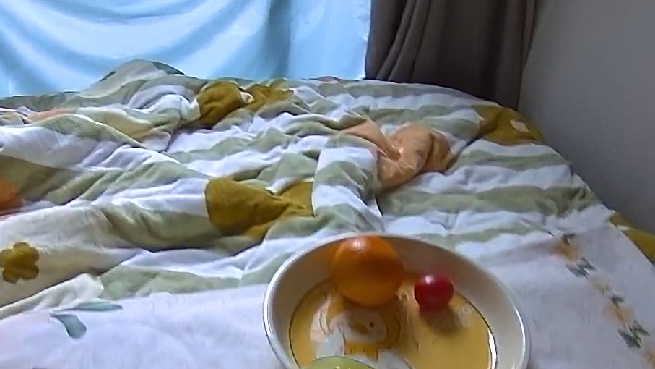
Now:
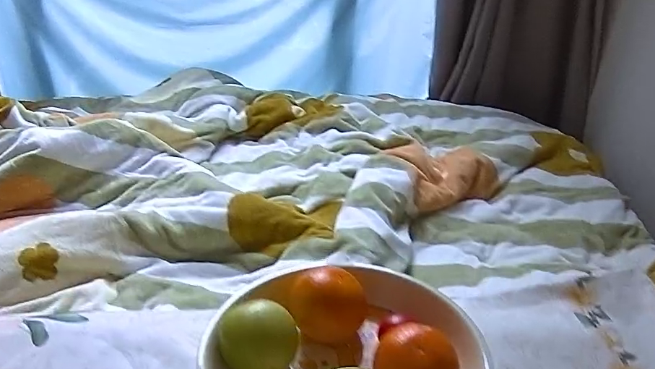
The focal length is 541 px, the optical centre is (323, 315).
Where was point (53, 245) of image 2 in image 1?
[32, 244]
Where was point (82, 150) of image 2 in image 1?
[45, 147]
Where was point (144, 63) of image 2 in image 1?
[82, 59]
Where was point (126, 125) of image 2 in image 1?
[84, 119]
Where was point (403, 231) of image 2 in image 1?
[373, 205]
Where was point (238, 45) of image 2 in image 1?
[178, 36]
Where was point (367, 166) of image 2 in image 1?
[329, 146]
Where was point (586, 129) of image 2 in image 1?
[521, 101]
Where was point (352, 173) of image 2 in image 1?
[315, 153]
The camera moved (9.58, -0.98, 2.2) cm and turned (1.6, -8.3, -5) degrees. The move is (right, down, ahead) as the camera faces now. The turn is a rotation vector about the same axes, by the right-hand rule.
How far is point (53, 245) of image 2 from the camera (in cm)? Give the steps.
Same point in image 1: (32, 244)
Lens distortion: too large to triangulate
Estimated depth ≈ 73.2 cm
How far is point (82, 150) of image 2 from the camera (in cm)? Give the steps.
Same point in image 1: (45, 147)
Lens distortion: too large to triangulate
Estimated depth ≈ 86.6 cm
